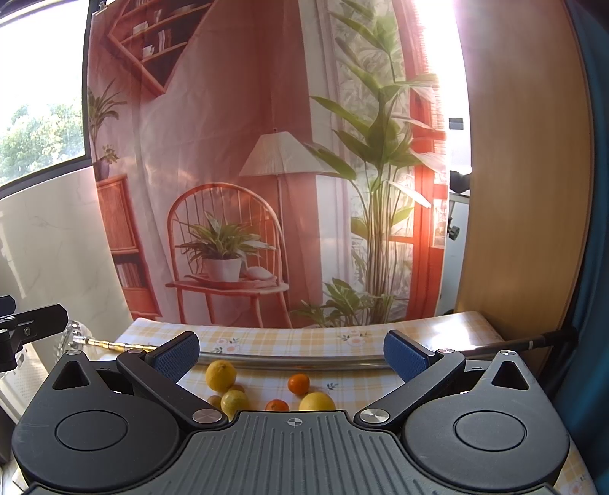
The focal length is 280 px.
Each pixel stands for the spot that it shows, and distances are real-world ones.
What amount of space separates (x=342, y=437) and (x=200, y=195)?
0.89 metres

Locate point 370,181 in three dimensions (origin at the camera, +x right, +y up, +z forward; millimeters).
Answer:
(220, 236, 751)

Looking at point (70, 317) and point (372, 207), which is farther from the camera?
point (70, 317)

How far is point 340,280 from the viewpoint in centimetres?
89.2

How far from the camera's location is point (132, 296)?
1.07 metres

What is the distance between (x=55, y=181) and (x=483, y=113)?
1.61m

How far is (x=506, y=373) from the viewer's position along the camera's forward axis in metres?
0.07

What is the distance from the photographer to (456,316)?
23.75 inches

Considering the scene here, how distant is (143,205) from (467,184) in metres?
1.11

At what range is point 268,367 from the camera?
0.52m

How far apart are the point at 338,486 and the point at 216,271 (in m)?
0.95

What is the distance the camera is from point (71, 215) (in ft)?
3.39

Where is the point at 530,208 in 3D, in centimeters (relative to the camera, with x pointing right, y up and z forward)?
(51.6, 12.5, 44.3)

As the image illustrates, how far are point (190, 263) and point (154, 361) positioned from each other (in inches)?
36.25

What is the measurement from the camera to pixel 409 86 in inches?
24.33

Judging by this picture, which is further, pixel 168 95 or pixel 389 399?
pixel 168 95

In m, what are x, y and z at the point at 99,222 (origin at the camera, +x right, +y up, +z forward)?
(-0.912, 0.209, 1.125)

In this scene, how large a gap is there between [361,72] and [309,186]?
0.37m

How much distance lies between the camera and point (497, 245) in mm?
542

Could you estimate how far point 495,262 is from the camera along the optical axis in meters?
0.56

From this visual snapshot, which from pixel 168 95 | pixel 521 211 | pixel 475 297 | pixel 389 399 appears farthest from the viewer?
pixel 168 95

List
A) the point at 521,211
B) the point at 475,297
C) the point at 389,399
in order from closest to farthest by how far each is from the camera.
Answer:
1. the point at 389,399
2. the point at 521,211
3. the point at 475,297

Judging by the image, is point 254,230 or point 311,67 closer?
point 311,67
